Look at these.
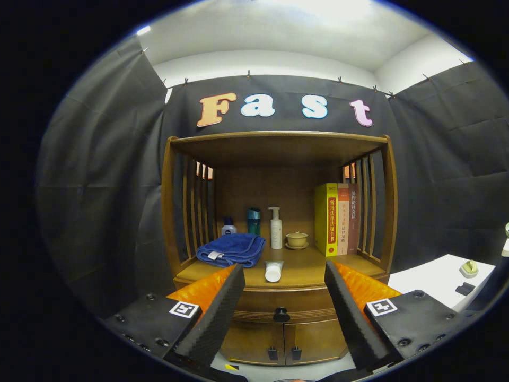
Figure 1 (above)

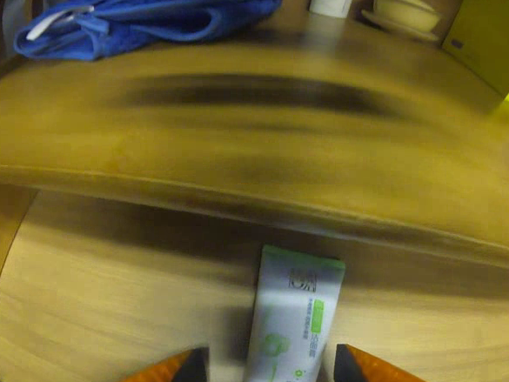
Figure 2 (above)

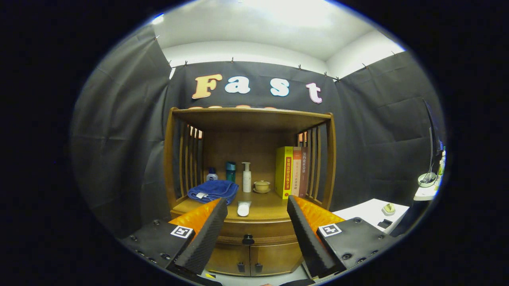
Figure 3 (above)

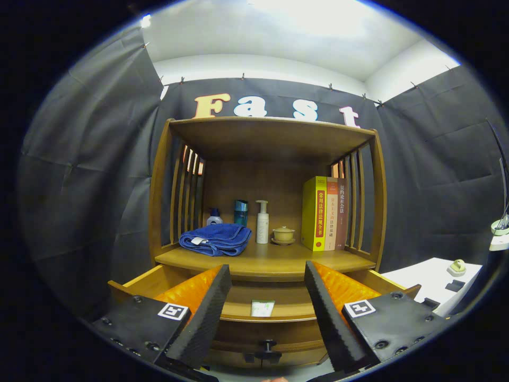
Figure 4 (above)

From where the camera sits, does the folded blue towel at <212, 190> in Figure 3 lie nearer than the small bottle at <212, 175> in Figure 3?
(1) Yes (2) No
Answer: 1
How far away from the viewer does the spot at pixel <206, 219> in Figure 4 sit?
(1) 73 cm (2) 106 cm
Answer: 1
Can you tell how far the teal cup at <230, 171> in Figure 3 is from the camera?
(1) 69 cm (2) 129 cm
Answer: 1
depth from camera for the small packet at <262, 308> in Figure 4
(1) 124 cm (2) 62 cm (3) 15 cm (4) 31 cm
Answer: 4
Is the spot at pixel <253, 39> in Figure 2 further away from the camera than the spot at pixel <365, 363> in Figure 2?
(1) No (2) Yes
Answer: 2
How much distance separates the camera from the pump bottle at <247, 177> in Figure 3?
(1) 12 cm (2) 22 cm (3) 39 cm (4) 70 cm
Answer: 4
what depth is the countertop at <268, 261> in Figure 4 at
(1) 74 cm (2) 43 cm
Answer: 2
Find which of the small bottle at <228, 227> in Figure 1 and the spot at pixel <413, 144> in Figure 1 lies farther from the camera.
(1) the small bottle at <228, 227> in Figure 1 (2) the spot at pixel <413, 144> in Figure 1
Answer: 2
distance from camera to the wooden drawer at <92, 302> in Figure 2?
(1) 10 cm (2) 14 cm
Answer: 2
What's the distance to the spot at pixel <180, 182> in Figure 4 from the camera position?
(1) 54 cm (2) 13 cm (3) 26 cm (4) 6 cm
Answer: 1
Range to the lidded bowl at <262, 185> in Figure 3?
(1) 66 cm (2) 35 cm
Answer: 1
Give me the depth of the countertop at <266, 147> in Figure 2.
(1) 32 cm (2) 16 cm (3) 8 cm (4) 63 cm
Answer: 3
